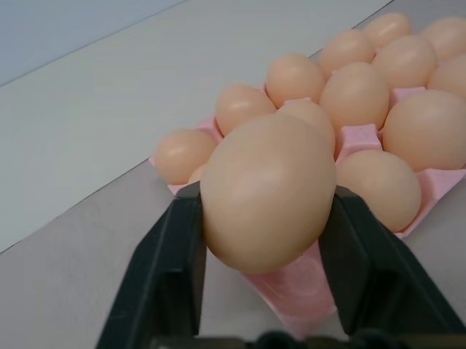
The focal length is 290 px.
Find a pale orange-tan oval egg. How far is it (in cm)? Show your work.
Position in the image: (295, 78)
Edges: (266, 83), (322, 75)
Apparent span = √((322 − 266)² + (83 − 75)²) = 57 px
Real span ≈ 3.7 cm
Depth = focal length × real span ÷ apparent span = 290 × 3.7 ÷ 57 = 18.8 cm
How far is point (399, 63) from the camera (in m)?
0.17
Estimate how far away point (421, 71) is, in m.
0.17
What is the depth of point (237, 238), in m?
0.07
